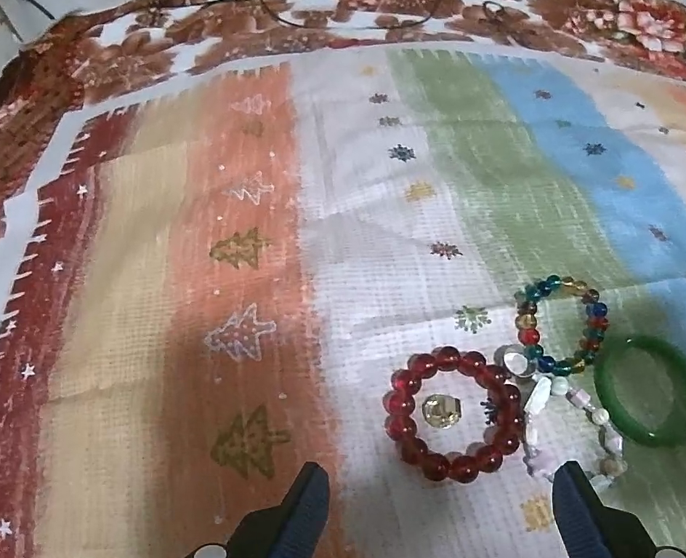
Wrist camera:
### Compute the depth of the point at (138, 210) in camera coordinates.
340 mm.

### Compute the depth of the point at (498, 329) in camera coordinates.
244 mm.

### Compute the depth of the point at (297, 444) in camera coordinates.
206 mm.

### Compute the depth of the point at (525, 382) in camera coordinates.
223 mm.

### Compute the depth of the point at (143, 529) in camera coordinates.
181 mm.

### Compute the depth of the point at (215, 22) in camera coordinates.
616 mm.

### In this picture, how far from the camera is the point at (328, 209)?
320 mm.

